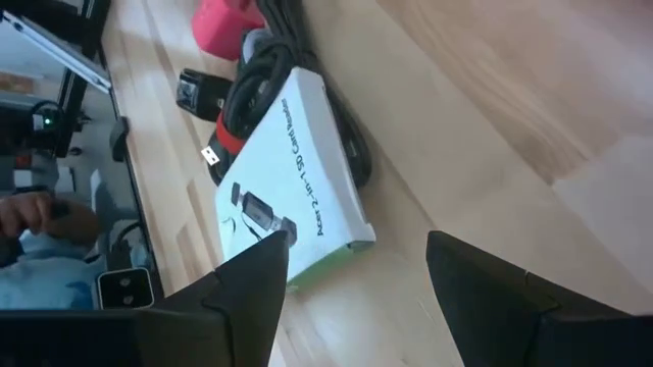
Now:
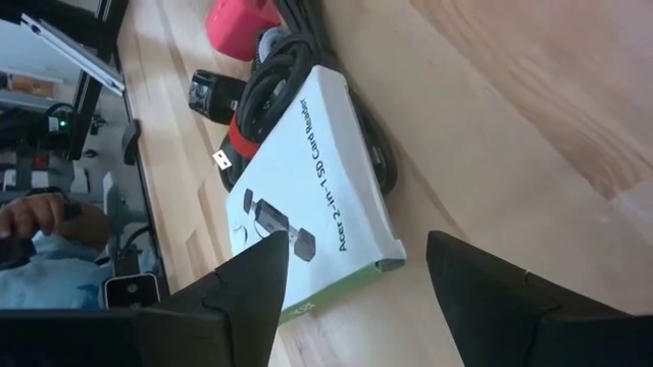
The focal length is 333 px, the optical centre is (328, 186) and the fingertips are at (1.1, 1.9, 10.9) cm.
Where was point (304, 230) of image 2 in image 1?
[287, 219]
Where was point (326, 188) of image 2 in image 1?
[305, 179]
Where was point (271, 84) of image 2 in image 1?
[255, 84]
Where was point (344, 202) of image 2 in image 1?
[321, 192]
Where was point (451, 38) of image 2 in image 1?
[417, 39]
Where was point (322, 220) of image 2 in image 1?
[302, 209]
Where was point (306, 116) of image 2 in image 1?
[287, 114]
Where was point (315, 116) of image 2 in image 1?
[295, 114]
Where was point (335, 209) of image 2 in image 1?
[313, 198]
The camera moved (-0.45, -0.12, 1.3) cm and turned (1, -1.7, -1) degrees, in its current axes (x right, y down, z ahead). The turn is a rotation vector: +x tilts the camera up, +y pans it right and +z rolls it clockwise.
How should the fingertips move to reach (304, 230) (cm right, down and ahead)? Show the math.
Match in image 1: (287, 219)
Lens distortion: small
With the camera's turn undone = (287, 219) rotated by (-1, 1.7, 1) degrees = (296, 224)
Disparity in x = 296 - 304 = -8 px, too small to triangulate
Depth ≈ 12.7 cm
Right of the camera = (x - centre x) * depth / focal length = (304 - 328) * 12.7 / 333 = -0.9 cm
Down from the camera = (y - centre y) * depth / focal length = (230 - 186) * 12.7 / 333 = 1.7 cm
Offset = (right, down, depth) - fingertips = (-0.9, 1.7, 12.7) - (1.1, 1.9, 10.9) = (-2.0, -0.2, 1.8) cm
Would closing now pinch that exact spot? no
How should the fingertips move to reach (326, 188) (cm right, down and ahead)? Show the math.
Match in image 1: (305, 179)
Lens distortion: small
With the camera's turn undone = (305, 179) rotated by (-1, 1.7, 1) degrees = (315, 185)
Disparity in x = 315 - 326 = -11 px
Pixels from centre = 315 - 328 = -13 px
Depth = (focal length * move right - pixels from centre * move ahead) / disparity = (333 * (-0.45) - (-13) * 1.3) / (-11) = (-149.85 - (-16.9)) / (-11) = -132.95 / (-11) = 12.1 cm
Right of the camera = (x - centre x) * depth / focal length = (326 - 328) * 12.1 / 333 = -0.1 cm
Down from the camera = (y - centre y) * depth / focal length = (188 - 186) * 12.1 / 333 = 0.1 cm
Offset = (right, down, depth) - fingertips = (-0.1, 0.1, 12.1) - (1.1, 1.9, 10.9) = (-1.2, -1.8, 1.2) cm
Would closing now pinch that exact spot? no
